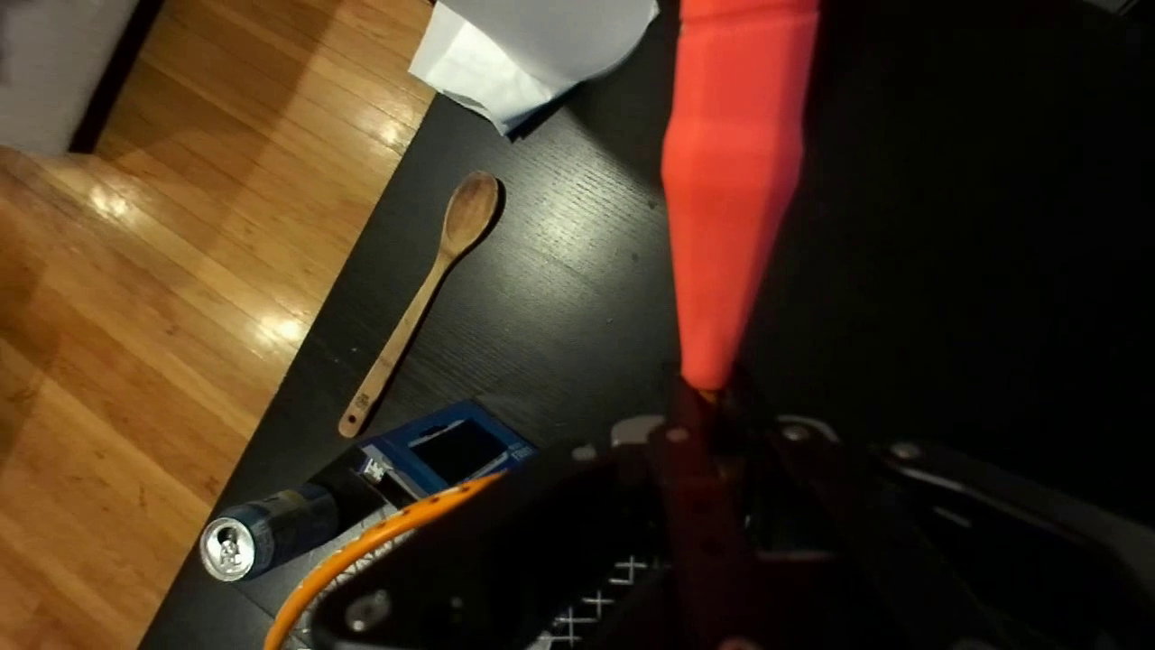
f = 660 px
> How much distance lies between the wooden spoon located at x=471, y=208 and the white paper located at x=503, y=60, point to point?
Roughly 13.7 cm in a straight line.
